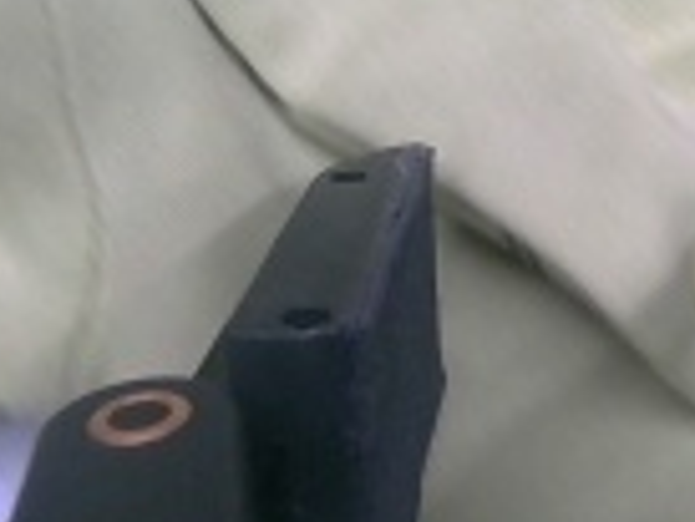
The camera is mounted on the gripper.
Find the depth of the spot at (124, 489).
Roughly 68 mm.

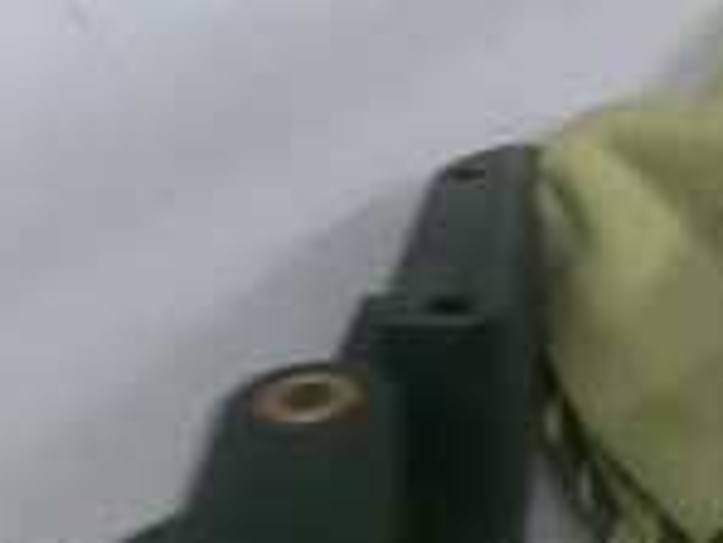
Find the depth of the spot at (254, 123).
Roughly 119 mm.

